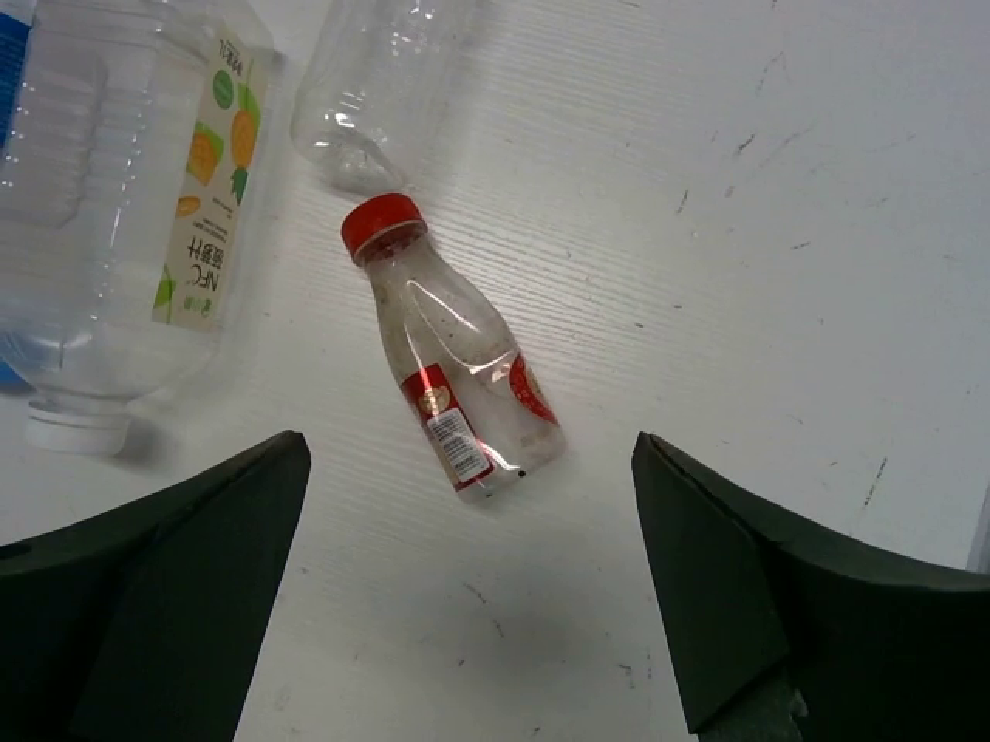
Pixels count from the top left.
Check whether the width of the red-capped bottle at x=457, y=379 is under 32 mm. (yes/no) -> no
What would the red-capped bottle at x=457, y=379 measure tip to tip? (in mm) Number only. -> 146
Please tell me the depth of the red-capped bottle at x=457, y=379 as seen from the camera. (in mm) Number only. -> 268
